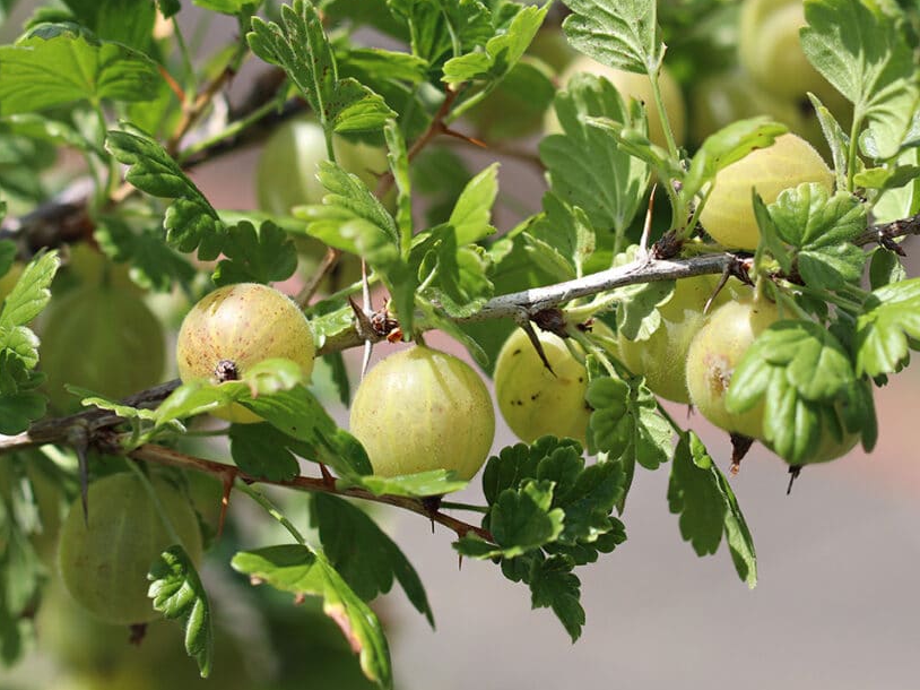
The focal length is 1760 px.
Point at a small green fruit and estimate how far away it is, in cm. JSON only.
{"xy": [423, 414], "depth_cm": 20.3}
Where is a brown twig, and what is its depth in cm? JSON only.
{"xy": [306, 486], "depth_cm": 21.5}
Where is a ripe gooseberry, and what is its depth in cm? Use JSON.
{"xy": [124, 544], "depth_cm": 23.0}
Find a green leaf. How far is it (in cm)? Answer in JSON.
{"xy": [57, 72], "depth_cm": 23.6}
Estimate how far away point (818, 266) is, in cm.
19.7
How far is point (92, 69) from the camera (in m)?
0.236
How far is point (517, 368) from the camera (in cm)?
22.3
